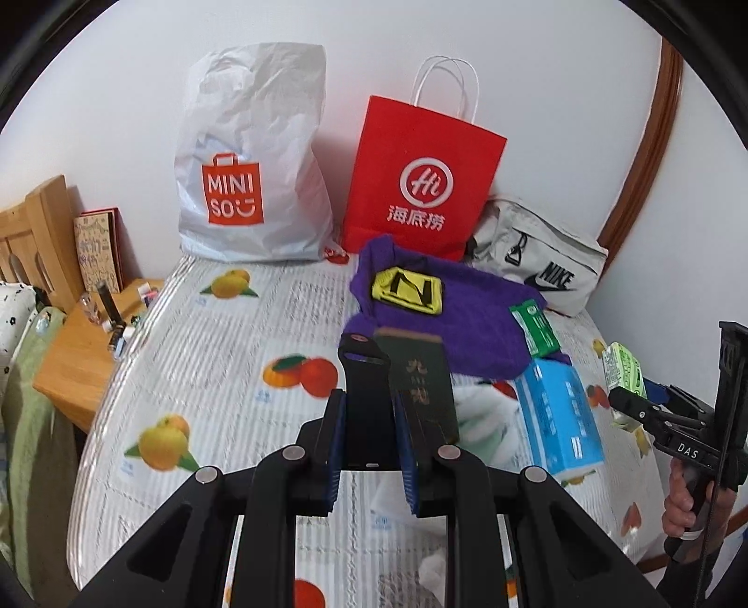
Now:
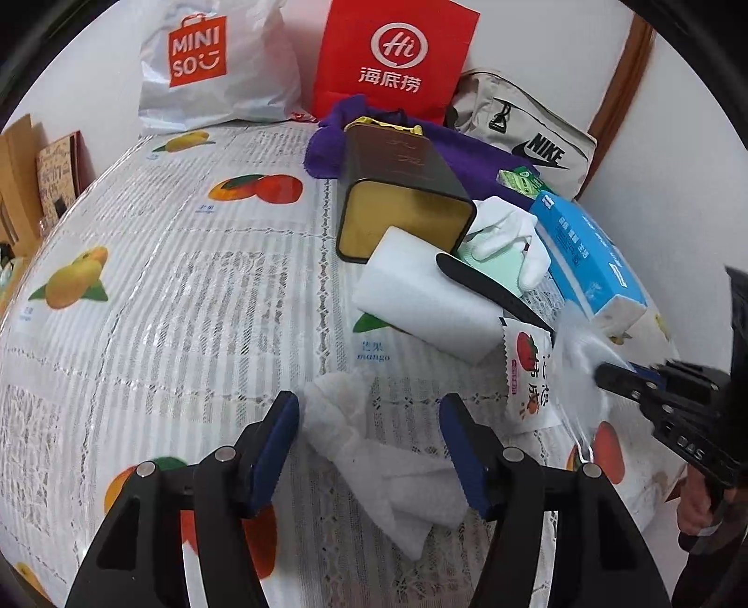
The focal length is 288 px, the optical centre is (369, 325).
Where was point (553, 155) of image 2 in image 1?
[563, 280]
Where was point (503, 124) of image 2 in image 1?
[518, 257]
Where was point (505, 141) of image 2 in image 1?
[518, 272]
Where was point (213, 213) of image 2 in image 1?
[270, 402]
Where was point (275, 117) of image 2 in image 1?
[309, 257]
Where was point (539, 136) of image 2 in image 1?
[551, 265]
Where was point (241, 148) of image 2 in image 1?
[283, 308]
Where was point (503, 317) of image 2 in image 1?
hidden
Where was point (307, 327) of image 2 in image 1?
[344, 508]
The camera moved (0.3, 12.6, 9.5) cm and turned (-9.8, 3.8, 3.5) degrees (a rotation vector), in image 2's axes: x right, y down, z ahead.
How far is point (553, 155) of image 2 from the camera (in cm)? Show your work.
Match in image 1: (563, 280)
Lens distortion: too large to triangulate
Depth by eye ≈ 39.5 cm
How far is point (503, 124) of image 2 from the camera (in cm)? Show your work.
Match in image 1: (518, 257)
Lens distortion: too large to triangulate
Depth by eye ≈ 37.2 cm
